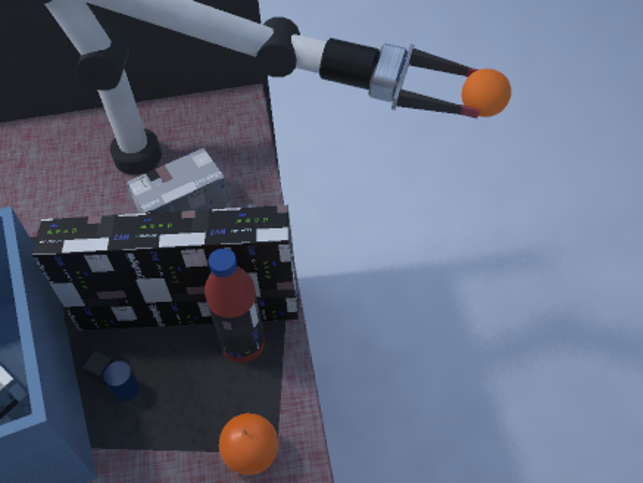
The camera sees the box at x=181, y=186 at a depth of 98 centimeters.
Between pixel x=19, y=15 and pixel x=159, y=290, the nearer to the camera turns out to be pixel x=159, y=290.
Of the bottle at x=234, y=308 and pixel x=349, y=59, the shallower in depth is the bottle at x=234, y=308.
The extra depth of pixel x=59, y=209 over the cylinder at x=121, y=382 is 23 centimeters.
